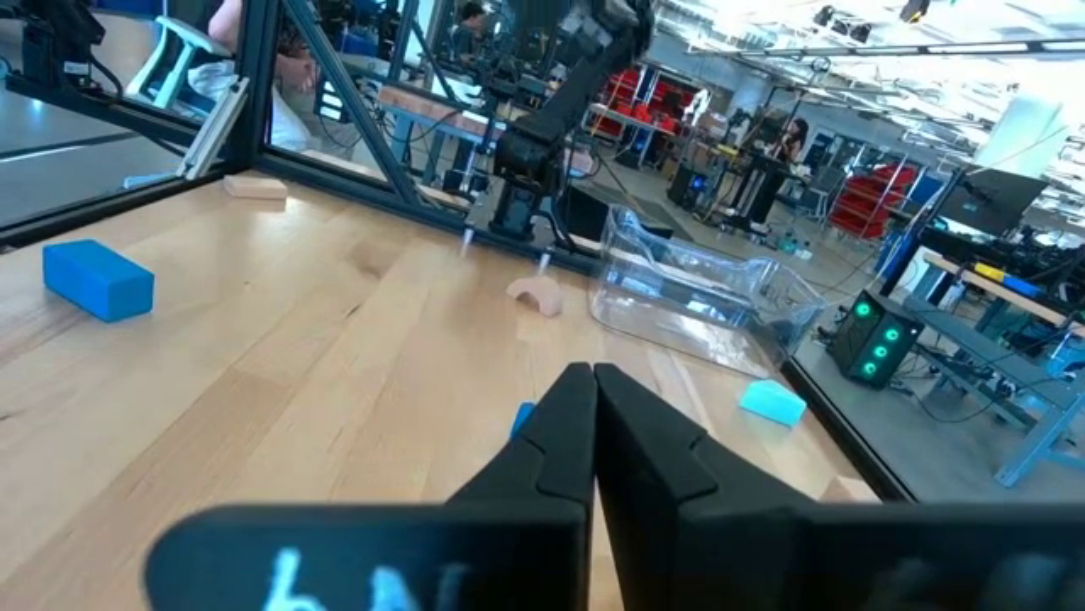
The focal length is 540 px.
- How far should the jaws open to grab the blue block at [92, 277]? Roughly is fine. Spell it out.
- Four centimetres.
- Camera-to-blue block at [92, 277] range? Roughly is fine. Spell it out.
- Thirty-five centimetres.
